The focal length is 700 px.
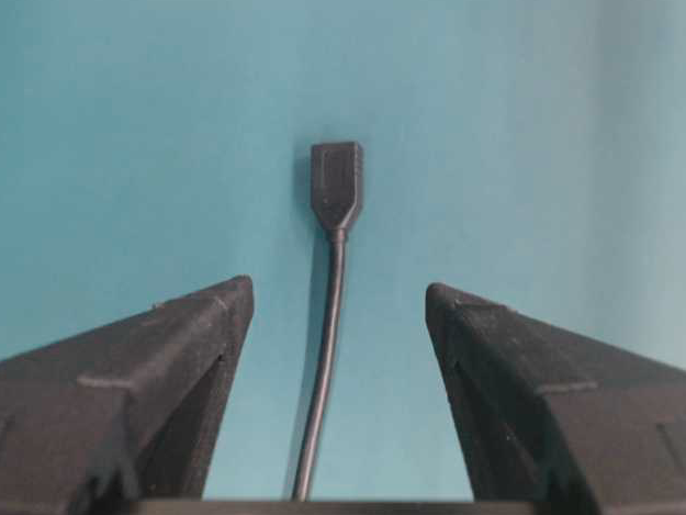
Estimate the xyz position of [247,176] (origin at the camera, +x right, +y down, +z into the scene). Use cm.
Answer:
(-3.6, -3.1, 26.4)

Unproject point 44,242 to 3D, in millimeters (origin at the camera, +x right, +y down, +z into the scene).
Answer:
(-111, -6, 258)

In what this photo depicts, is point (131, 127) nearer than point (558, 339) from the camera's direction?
No

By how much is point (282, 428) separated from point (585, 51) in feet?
0.606

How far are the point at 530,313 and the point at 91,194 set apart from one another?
17.0 cm

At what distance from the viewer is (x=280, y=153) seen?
0.265m

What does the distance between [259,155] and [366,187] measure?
1.66 inches

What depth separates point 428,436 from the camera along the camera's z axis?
25.6 cm

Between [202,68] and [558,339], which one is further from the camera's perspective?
[202,68]

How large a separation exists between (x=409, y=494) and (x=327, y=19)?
182 millimetres

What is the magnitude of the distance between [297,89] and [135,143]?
65mm

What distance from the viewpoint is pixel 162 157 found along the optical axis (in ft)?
0.863

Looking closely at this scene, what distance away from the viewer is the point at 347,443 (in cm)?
25.4

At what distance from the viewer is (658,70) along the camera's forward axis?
0.271 metres

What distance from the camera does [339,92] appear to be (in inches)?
10.55

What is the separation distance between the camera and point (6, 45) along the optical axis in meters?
0.265

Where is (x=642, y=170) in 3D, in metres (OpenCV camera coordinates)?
(0.114, -0.033, 0.267)

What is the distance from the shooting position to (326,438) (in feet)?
0.834

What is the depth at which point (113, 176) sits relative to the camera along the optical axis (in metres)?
0.262

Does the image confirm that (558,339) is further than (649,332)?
No

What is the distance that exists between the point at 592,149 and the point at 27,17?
0.224m
